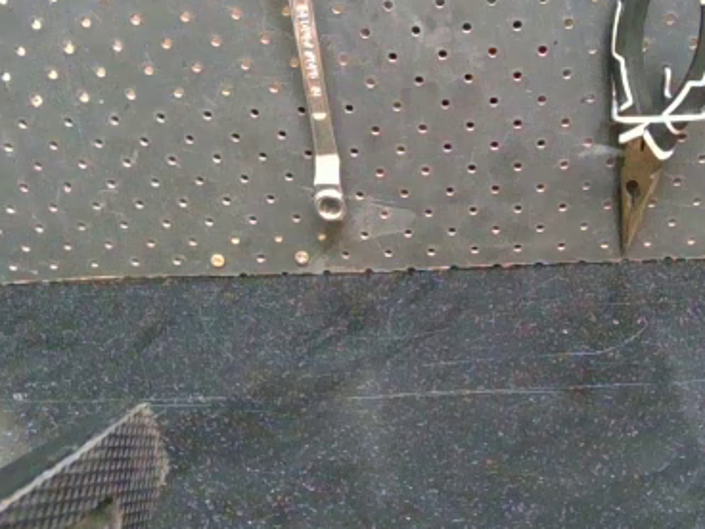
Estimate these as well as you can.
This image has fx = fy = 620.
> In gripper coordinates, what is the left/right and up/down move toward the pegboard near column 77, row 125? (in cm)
21.9 to the left; 3.8 down
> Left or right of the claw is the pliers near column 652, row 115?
right
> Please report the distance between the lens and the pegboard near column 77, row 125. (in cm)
34.0
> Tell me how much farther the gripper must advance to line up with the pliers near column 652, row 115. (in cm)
23.4
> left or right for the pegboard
left
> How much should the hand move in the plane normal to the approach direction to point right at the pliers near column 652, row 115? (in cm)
8.8 to the right; 2.4 down
